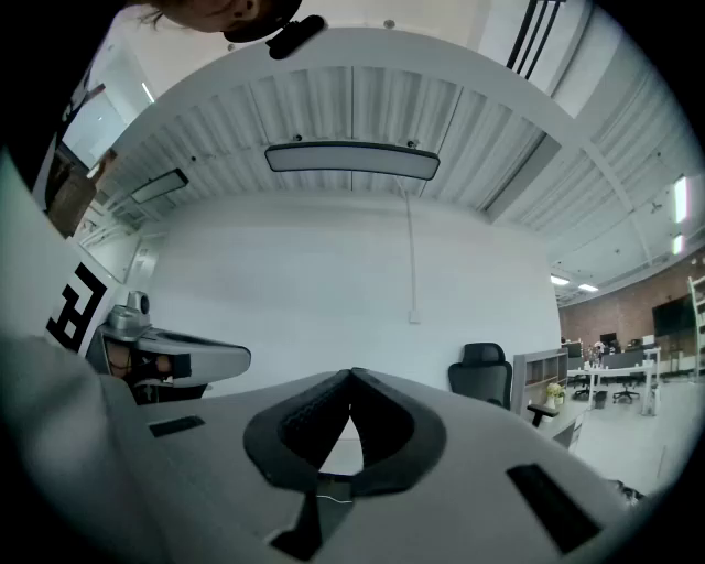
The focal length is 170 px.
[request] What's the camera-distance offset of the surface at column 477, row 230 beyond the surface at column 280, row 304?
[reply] by 15 inches
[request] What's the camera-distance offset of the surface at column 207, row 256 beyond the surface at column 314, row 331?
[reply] by 7 inches
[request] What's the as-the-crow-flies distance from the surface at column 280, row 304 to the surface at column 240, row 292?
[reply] About 15 inches.
